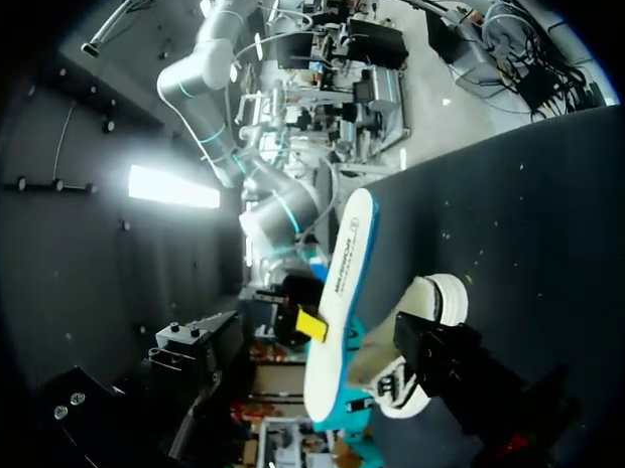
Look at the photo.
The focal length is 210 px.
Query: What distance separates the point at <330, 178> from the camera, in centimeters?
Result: 137 cm.
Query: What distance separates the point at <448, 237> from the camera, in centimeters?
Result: 24 cm.
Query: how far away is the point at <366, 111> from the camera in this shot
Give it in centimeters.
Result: 199 cm.
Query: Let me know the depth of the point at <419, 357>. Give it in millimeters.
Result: 70 mm.
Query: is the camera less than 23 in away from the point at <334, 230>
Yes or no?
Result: No.
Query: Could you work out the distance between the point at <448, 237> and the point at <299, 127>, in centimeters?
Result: 364 cm.
